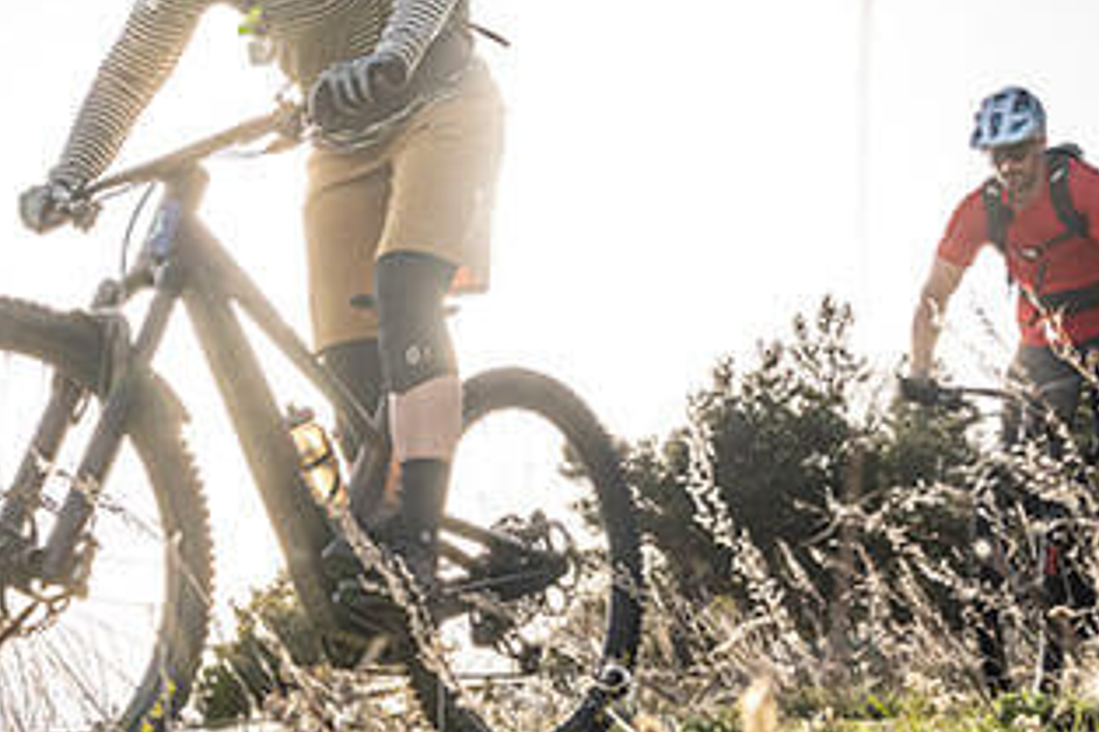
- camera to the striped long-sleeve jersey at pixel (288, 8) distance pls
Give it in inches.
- It's 141.4 in away.
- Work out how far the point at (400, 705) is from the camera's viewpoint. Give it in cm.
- Its depth is about 345.6 cm.
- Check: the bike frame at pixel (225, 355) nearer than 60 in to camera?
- Nope.
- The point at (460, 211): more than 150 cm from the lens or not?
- Yep.
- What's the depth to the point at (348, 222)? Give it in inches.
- Roughly 148.0 in.
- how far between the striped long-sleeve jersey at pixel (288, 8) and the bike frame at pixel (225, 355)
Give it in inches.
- It's about 24.9 in.
